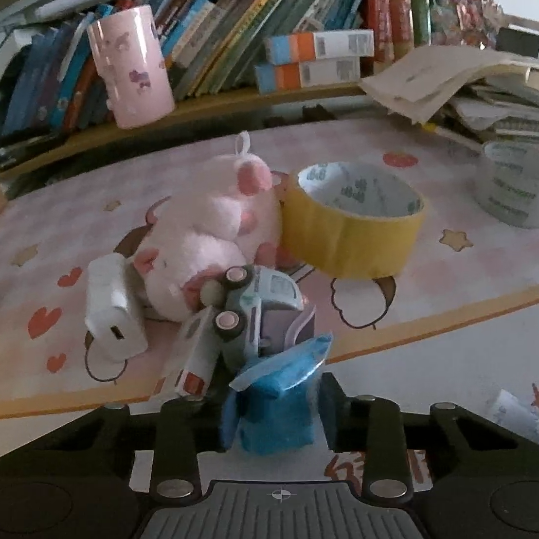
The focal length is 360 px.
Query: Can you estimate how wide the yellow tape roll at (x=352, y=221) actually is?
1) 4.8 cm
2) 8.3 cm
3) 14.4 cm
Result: 2
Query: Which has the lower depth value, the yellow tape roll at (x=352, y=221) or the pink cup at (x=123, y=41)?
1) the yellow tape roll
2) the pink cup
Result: 1
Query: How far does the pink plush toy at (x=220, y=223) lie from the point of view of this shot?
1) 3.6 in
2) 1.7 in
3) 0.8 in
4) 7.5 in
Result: 4
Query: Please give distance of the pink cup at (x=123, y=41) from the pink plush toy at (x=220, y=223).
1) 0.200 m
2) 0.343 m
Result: 2
